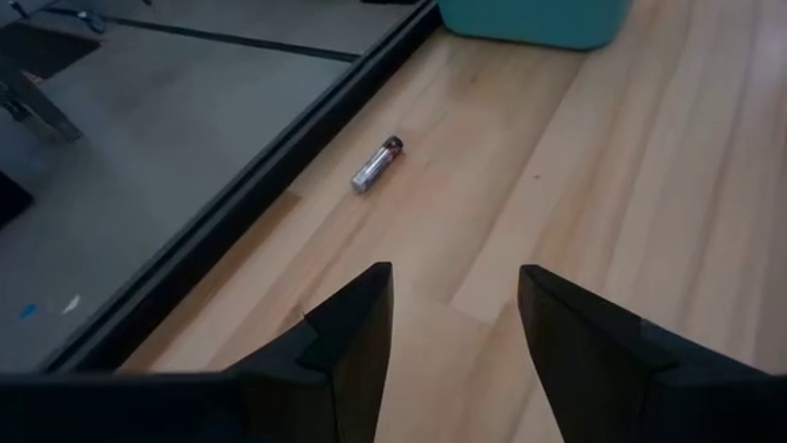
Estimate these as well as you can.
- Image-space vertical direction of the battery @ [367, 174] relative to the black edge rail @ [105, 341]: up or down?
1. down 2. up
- 2.
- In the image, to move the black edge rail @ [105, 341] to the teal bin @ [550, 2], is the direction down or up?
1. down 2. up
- 2.
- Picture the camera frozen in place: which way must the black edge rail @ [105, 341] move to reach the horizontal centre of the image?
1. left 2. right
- 2.
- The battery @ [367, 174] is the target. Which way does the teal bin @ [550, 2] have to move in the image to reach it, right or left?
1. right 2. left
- 2.
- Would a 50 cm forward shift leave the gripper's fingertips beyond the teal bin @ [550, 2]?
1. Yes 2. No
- 1.
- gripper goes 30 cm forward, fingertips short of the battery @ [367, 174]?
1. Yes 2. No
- 2.
